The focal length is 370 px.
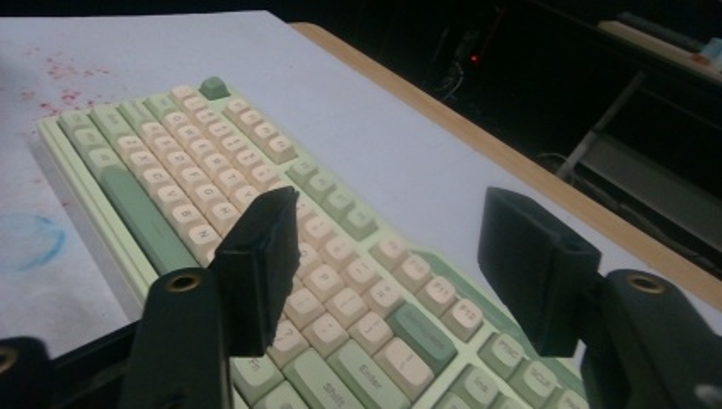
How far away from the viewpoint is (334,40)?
600 mm

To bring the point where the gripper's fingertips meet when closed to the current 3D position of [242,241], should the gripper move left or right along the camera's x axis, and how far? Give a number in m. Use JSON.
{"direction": "left", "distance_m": 0.031}

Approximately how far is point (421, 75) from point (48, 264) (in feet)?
5.827

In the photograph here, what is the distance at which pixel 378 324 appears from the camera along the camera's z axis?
0.621 feet

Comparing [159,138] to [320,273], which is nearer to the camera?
[320,273]

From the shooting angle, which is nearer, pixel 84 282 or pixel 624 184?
pixel 84 282

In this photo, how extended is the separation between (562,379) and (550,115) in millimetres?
1592

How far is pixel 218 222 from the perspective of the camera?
21.4cm

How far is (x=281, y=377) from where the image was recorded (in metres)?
0.164

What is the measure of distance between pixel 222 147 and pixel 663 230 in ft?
5.584

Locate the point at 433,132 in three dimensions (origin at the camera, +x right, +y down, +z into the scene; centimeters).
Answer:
(8.8, -8.3, 42.1)

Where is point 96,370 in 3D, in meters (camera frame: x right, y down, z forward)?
(-0.044, 0.028, 0.061)

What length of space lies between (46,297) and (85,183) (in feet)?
0.225

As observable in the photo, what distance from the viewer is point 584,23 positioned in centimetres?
96.5

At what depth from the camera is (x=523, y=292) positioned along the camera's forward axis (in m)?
0.080

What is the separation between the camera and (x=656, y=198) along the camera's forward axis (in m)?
1.371

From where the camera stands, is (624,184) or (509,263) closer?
(509,263)

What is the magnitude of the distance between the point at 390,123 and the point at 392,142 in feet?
0.127

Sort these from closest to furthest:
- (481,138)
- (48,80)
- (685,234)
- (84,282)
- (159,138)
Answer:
(84,282) < (159,138) < (48,80) < (481,138) < (685,234)

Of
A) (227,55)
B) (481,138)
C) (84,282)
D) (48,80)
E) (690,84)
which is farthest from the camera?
(690,84)

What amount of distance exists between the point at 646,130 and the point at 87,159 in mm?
1651

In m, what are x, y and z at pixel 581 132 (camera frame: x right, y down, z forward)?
(0.907, -0.294, 1.470)

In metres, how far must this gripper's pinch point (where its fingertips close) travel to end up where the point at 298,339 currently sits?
0.095

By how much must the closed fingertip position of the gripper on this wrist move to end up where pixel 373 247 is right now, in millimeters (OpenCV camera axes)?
(2, 23, 115)

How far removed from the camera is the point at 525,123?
1626 mm

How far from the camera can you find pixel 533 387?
0.180m

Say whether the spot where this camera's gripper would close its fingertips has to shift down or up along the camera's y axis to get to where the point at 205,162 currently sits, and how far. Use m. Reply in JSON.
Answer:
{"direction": "up", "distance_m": 0.032}
